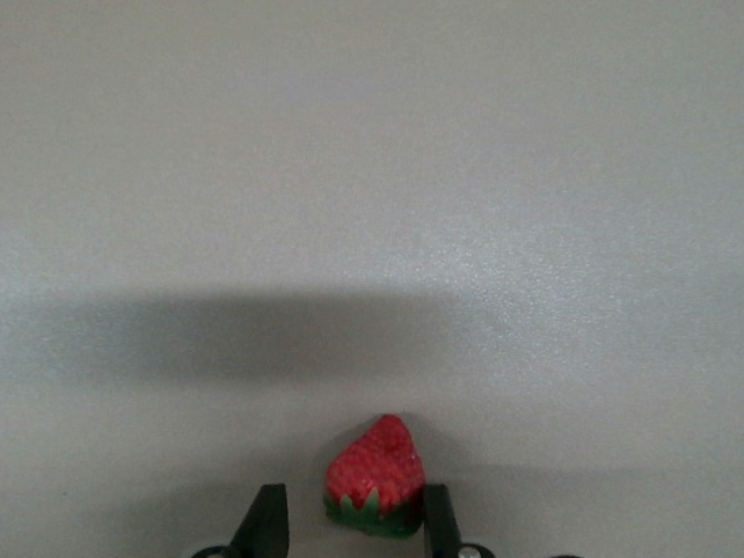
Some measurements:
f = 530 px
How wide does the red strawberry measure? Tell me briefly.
The red strawberry is roughly 2.8 centimeters across.
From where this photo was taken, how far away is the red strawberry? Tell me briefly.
In camera coordinates, the red strawberry has a depth of 14.5 centimeters.
